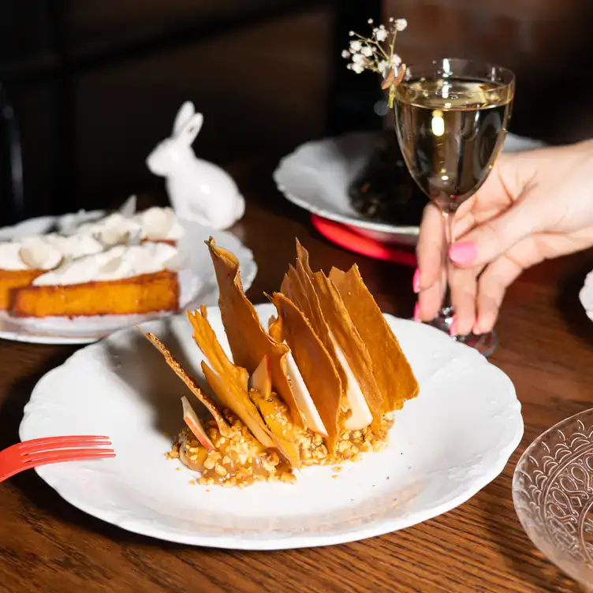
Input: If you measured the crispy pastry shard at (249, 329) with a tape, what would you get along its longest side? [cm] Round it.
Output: about 11 cm
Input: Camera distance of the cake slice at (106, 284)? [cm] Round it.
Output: about 90 cm
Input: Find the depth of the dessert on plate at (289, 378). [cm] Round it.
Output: about 68 cm
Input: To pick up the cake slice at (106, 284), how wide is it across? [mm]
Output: about 43 mm
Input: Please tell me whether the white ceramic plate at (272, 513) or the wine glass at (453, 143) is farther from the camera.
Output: the wine glass
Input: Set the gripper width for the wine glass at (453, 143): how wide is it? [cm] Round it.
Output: about 6 cm
